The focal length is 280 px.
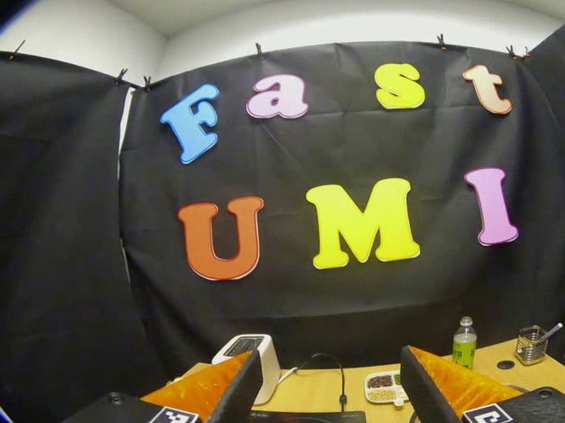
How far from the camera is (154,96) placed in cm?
110.6

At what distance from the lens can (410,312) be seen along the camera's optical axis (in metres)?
0.755

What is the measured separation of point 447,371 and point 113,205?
1.173m

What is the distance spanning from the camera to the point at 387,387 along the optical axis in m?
0.522

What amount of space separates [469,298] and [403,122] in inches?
28.74

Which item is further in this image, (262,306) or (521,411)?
(262,306)

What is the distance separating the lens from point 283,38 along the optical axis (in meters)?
1.213

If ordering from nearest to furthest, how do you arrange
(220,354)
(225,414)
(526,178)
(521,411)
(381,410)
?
(521,411) < (225,414) < (381,410) < (220,354) < (526,178)

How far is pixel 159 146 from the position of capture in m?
1.038

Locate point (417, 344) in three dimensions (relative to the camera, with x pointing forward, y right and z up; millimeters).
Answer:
(729, 434, -502)

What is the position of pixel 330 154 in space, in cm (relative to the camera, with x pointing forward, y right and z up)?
(89.3, 15.4, 21.9)

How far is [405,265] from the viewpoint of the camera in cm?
78.7

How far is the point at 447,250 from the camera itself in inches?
29.96

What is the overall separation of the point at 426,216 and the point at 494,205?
264mm

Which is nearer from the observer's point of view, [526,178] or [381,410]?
[381,410]

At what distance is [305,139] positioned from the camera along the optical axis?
0.915 metres

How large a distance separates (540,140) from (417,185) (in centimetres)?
62.7

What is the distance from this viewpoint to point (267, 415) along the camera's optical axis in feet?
1.453

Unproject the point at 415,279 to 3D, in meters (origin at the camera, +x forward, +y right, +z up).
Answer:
(0.772, 0.417, -0.244)

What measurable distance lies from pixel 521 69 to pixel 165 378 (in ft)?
7.226

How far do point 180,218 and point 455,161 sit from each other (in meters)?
0.997

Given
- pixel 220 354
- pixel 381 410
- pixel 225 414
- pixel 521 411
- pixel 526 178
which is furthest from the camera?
pixel 526 178

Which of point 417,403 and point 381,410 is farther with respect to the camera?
point 381,410
